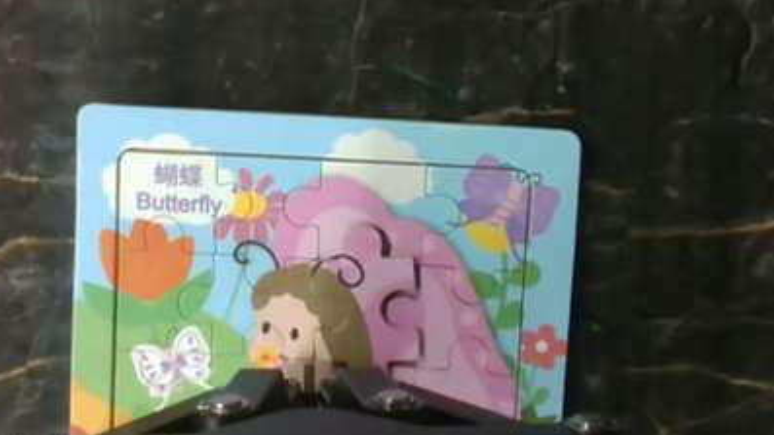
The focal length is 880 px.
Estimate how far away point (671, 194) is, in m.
0.256
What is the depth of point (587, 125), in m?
0.256
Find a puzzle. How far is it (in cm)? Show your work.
Position in the image: (309, 244)
Edges: (77, 269), (570, 282)
Apparent size = sqrt((570 - 77)^2 + (282 - 269)^2) = 493 px
Actual size: about 14.7 cm
Distance = focal length * actual size / apparent size = 880 * 14.7 / 493 = 26.2 cm
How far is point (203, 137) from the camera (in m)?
0.260
